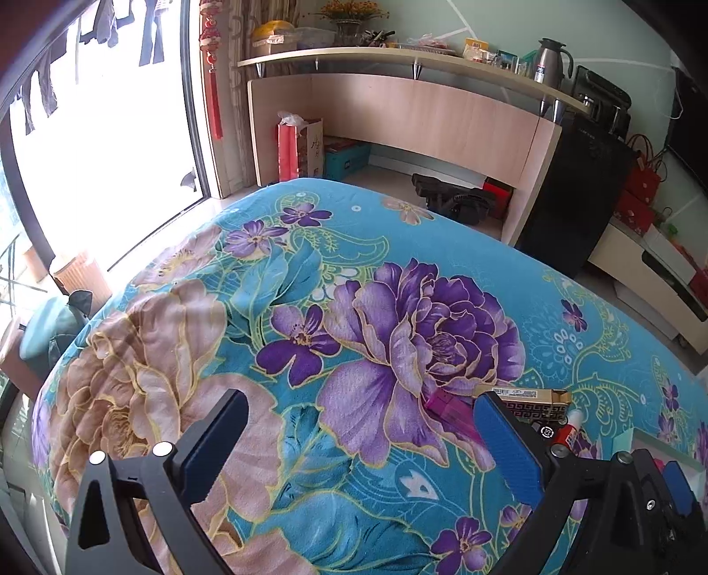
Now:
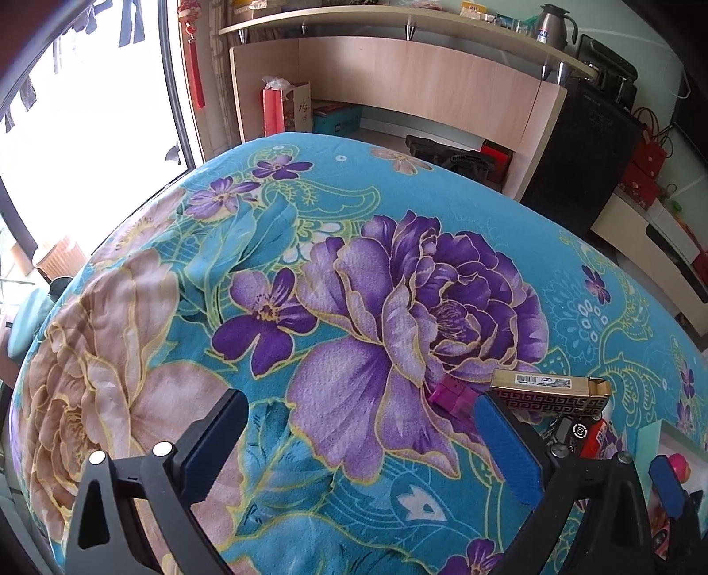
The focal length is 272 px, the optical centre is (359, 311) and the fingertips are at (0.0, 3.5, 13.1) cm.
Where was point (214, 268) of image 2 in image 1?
[256, 301]
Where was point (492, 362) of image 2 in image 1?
[475, 380]
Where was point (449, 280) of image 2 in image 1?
[443, 316]
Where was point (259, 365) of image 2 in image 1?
[295, 378]
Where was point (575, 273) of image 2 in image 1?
[553, 307]
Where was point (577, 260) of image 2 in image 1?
[557, 295]
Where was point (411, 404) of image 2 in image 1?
[411, 409]
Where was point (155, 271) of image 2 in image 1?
[202, 299]
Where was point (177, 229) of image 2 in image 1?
[219, 265]
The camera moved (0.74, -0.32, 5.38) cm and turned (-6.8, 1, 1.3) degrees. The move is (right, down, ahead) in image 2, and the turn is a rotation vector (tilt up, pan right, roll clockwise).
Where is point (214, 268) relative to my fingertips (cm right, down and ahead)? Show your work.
In image 1: (256, 301)
Lens distortion: too large to triangulate
Estimated depth: about 17.3 cm
Right of the camera: about -10.4 cm
Down from the camera: about -3.1 cm
From the fingertips = (right, down, depth) - fingertips = (-10.4, -3.1, 17.3) - (0.0, 3.5, 13.1) = (-10.4, -6.6, 4.2) cm
Between the fingers? no
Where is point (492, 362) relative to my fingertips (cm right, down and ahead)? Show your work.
In image 1: (475, 380)
Lens distortion: noticeable, but triangulation still works here
Corrected for the turn = (475, 380) rotated by (6.8, -1, -1.3) degrees = (468, 344)
Shift in x = 468 - 492 = -24 px
Pixels from centre = 468 - 359 = 109 px
Depth = (focal length * move right - pixels from centre * move ahead) / shift = (272 * 0.74 - 109 * 5.38) / (-24) = (201.28 - 586.42) / (-24) = -385.14 / (-24) = 16.0 cm
Right of the camera: about 8.7 cm
Down from the camera: about 3.3 cm
From the fingertips = (right, down, depth) - fingertips = (8.7, 3.3, 16.0) - (0.0, 3.5, 13.1) = (8.7, -0.2, 2.9) cm
Between the fingers? no
